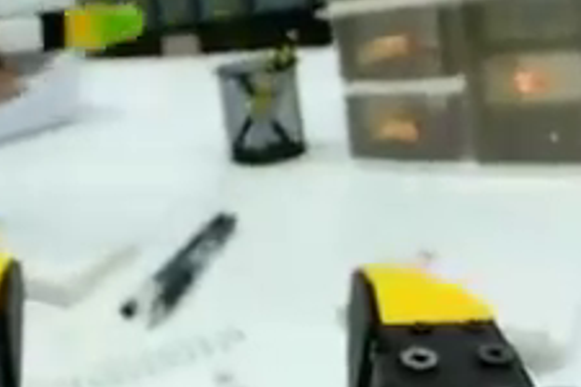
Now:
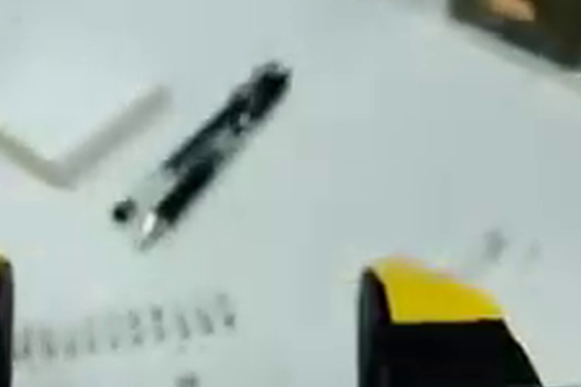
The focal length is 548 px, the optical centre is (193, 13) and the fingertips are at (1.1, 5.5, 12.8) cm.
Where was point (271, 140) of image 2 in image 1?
[232, 257]
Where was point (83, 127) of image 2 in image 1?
[80, 261]
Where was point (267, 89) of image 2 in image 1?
[221, 227]
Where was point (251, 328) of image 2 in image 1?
[261, 340]
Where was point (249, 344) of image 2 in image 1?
[263, 347]
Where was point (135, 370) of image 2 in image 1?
[173, 381]
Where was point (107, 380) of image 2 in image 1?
out of view
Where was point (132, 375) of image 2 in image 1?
[172, 384]
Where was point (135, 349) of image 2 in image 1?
[170, 370]
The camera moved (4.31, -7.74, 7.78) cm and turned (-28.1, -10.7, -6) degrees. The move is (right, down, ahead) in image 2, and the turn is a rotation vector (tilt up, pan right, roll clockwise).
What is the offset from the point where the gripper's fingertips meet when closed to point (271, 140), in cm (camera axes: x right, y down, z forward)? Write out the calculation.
Same point in image 1: (232, 257)
Lens distortion: too large to triangulate
Depth ~ 27.9 cm
Right of the camera ~ 4.1 cm
Down from the camera ~ 6.7 cm
Offset = (right, down, depth) - fingertips = (4.1, 6.7, 27.9) - (1.1, 5.5, 12.8) = (3.0, 1.2, 15.1) cm
Between the fingers? no
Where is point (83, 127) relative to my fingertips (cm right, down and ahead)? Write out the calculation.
Same point in image 1: (80, 261)
Lens distortion: too large to triangulate
Depth ~ 28.0 cm
Right of the camera ~ -5.7 cm
Down from the camera ~ 6.0 cm
Offset = (right, down, depth) - fingertips = (-5.7, 6.0, 28.0) - (1.1, 5.5, 12.8) = (-6.8, 0.5, 15.2) cm
Between the fingers? no
